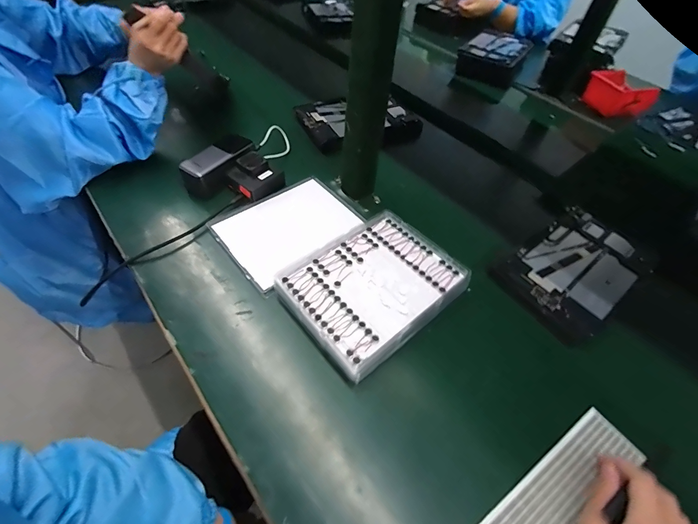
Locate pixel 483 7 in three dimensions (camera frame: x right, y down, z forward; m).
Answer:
(0.446, -0.845, 1.166)

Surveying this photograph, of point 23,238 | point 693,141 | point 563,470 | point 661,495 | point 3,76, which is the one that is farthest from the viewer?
point 693,141

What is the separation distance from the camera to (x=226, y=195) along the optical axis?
0.609 m

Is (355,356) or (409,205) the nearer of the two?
(355,356)

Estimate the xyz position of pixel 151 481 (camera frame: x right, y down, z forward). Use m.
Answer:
(-0.232, 0.257, 0.412)

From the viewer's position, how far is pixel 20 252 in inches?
31.53

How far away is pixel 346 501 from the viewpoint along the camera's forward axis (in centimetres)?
34.5

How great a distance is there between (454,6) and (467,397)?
4.302ft

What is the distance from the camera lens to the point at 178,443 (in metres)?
0.514

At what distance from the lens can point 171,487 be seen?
0.422m

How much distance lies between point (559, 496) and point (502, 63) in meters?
1.014

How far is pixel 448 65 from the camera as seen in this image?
4.300 feet

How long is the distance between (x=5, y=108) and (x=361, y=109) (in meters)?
0.526

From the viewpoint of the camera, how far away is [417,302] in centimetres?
45.0

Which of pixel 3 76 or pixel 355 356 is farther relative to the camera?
pixel 3 76

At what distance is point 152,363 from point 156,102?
90.5 cm

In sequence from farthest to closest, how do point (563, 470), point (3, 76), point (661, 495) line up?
point (3, 76) > point (563, 470) > point (661, 495)

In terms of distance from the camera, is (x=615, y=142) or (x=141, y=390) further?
(x=141, y=390)

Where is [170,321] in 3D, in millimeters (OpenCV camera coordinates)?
(-229, 76, 449)

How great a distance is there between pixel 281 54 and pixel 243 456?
1408 millimetres

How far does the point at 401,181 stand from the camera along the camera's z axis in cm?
72.1

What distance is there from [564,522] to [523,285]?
0.925ft

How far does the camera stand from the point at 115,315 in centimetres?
97.3
